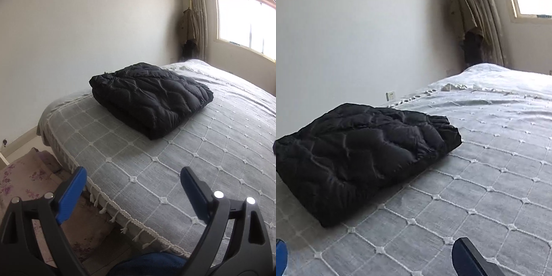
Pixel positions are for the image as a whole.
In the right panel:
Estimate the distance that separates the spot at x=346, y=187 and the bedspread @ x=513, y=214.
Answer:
The distance of the spot at x=346, y=187 from the bedspread @ x=513, y=214 is about 271 mm.
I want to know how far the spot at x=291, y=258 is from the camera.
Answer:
The camera depth at the spot at x=291, y=258 is 255 mm.
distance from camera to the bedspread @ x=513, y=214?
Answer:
The camera is separated from the bedspread @ x=513, y=214 by 299 mm.
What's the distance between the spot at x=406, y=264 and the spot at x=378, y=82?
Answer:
Measured in 3D, the distance from the spot at x=406, y=264 to the spot at x=378, y=82 is 1502 mm.
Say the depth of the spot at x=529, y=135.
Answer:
The range from the camera to the spot at x=529, y=135 is 512 mm.
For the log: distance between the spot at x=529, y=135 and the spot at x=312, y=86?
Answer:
The spot at x=529, y=135 and the spot at x=312, y=86 are 1190 mm apart.
